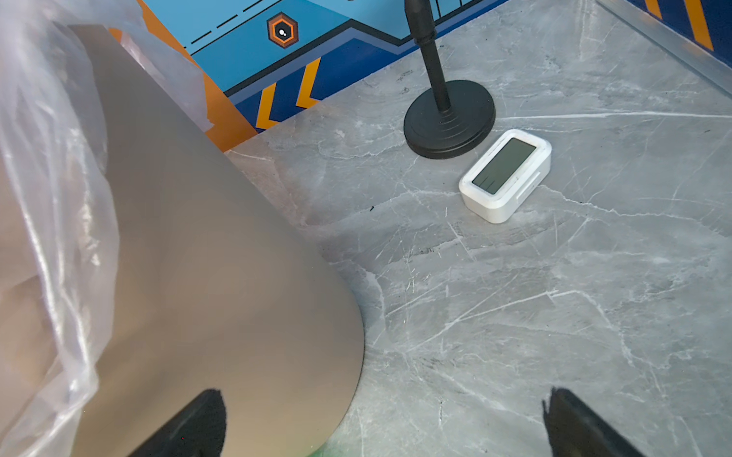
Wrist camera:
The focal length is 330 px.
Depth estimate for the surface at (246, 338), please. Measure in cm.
Estimated at 17.9 centimeters.
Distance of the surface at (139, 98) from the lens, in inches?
It's about 5.1 inches away.
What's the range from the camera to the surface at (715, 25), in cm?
Roughly 34.3 centimeters.
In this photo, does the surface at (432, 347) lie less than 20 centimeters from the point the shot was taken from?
No.
